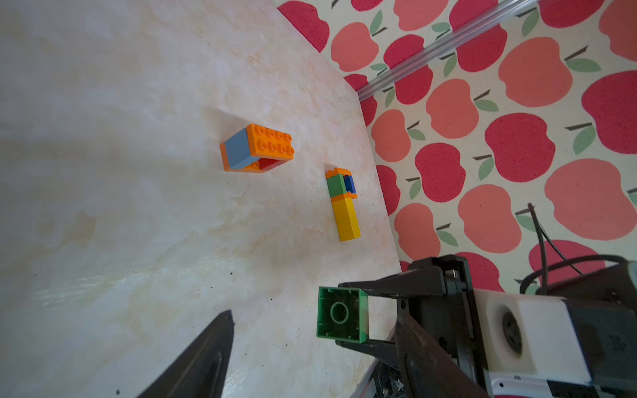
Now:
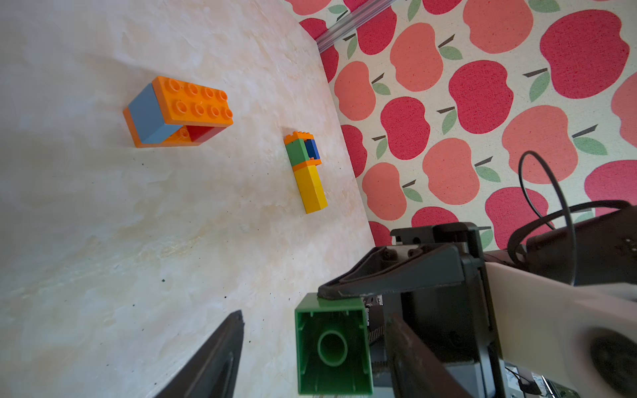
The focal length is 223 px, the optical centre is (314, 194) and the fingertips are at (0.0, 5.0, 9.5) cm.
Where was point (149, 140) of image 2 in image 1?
[235, 166]
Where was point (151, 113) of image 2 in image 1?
[241, 148]
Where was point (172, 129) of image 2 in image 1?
[253, 160]
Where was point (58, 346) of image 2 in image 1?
[167, 304]
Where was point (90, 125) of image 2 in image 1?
[201, 154]
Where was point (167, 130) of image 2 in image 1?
[249, 160]
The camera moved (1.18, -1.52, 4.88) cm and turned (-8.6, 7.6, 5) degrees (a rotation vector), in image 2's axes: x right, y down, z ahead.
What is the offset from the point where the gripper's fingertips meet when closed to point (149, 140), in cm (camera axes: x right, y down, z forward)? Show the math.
Match in image 1: (235, 166)
Lens distortion: small
With the camera's turn undone = (235, 166) rotated by (8.6, -7.6, -5) degrees = (193, 137)
Shift in x = 193 − 149 = 44 px
Pixels from centre = 193 − 314 = -121 px
Depth = (focal length × move right − pixels from centre × move ahead) / shift = (223 × 1.18 − (-121) × 4.88) / 44 = (263.14 − (-590.48)) / 44 = 853.62 / 44 = 19.4 cm
Right of the camera ≈ -14.3 cm
Down from the camera ≈ -4.4 cm
From the fingertips = (right, down, depth) − fingertips = (-14.3, -4.4, 19.4) − (0.0, 5.0, 9.5) = (-14.3, -9.4, 9.9) cm
Would closing now pinch that exact spot? no
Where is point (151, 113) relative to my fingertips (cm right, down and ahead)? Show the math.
Match in image 1: (241, 148)
Lens distortion: small
With the camera's turn undone = (241, 148) rotated by (8.6, -7.6, -5) degrees = (197, 117)
Shift in x = 197 − 151 = 46 px
Pixels from centre = 197 − 314 = -117 px
Depth = (focal length × move right − pixels from centre × move ahead) / shift = (223 × 1.18 − (-117) × 4.88) / 46 = (263.14 − (-570.96)) / 46 = 834.1 / 46 = 18.1 cm
Right of the camera ≈ -13.2 cm
Down from the camera ≈ -6.2 cm
From the fingertips = (right, down, depth) − fingertips = (-13.2, -6.2, 18.1) − (0.0, 5.0, 9.5) = (-13.2, -11.2, 8.6) cm
Would closing now pinch that exact spot? no
